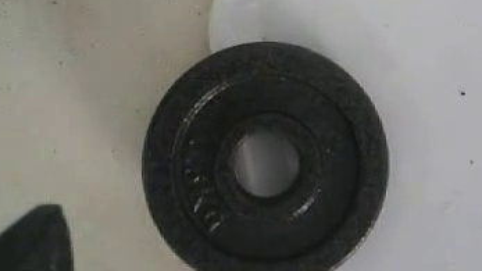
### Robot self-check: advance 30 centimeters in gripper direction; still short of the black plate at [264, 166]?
no

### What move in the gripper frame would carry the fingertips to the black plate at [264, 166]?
left 0.6 centimeters, down 5.4 centimeters and forward 12.7 centimeters

